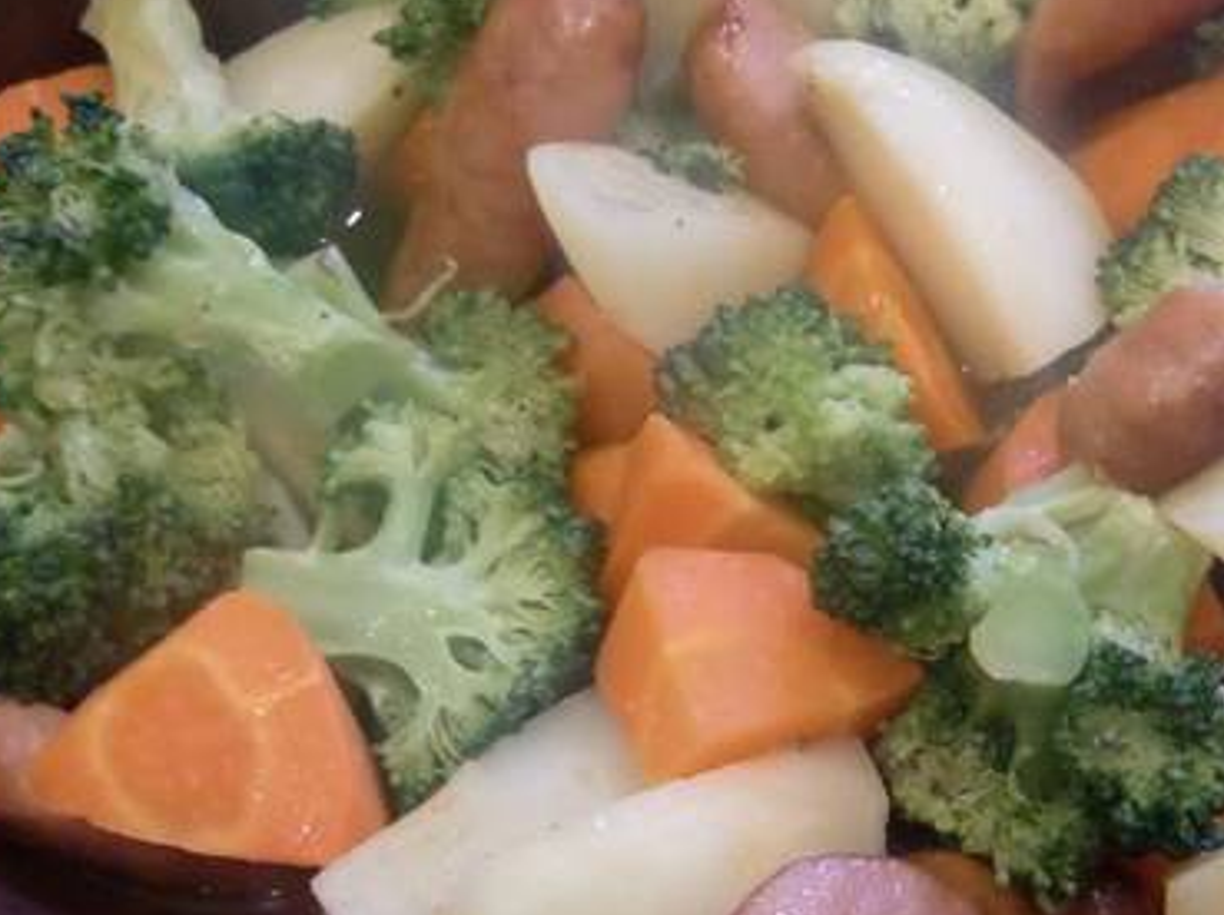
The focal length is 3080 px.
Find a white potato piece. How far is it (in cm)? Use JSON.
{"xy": [661, 883], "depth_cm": 39.7}
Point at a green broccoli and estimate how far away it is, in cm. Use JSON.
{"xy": [439, 588], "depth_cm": 43.3}
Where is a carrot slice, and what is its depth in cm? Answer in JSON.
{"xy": [220, 744], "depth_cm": 41.6}
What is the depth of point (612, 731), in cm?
42.3
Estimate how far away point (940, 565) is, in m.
0.40
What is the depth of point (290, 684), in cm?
41.9
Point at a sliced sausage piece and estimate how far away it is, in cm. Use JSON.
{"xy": [505, 114], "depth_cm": 45.4}
